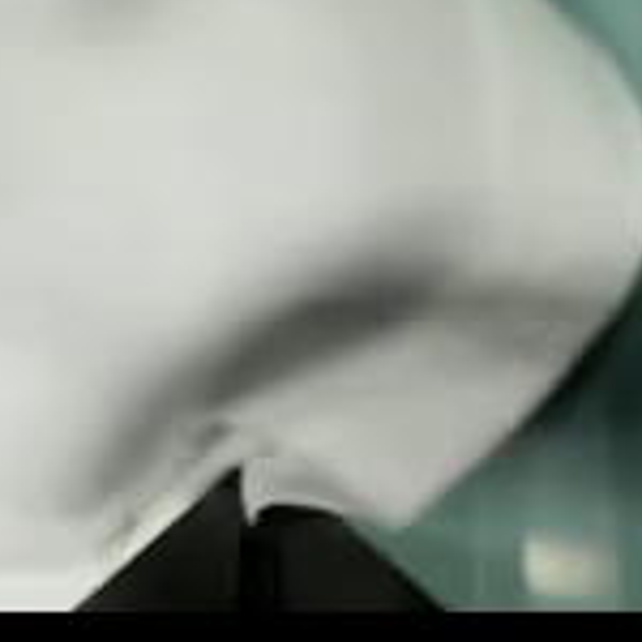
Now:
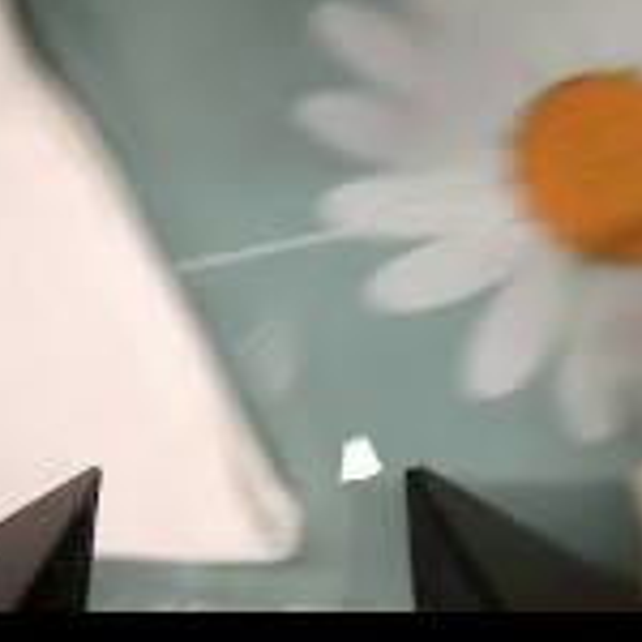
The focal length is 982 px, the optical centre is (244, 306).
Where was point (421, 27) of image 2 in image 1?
out of view
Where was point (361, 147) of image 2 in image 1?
out of view
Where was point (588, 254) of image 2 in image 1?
out of view
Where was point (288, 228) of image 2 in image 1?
out of view
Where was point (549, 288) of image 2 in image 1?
out of view
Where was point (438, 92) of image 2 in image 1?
out of view
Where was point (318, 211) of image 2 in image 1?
out of view
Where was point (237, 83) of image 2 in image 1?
out of view
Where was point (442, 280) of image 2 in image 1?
out of view
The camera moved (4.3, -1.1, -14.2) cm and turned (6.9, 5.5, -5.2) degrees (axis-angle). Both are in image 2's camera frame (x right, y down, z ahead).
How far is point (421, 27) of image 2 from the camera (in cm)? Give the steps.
Match in image 1: out of view, so can't triangulate
Depth by eye ≈ 17.6 cm
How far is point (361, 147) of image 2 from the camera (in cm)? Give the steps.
Match in image 1: out of view, so can't triangulate
Depth by eye ≈ 19.3 cm
